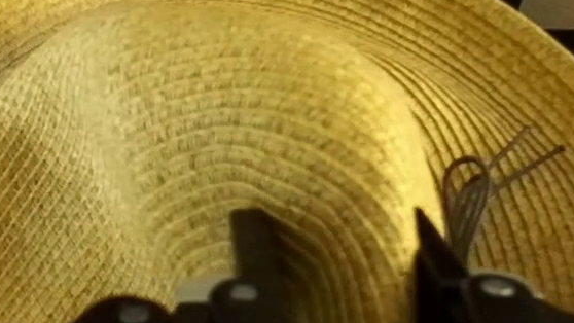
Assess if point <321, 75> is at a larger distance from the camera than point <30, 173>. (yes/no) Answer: no
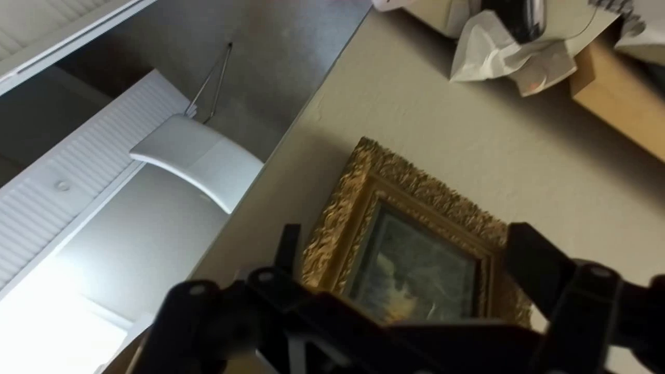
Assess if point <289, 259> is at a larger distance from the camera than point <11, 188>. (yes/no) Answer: no
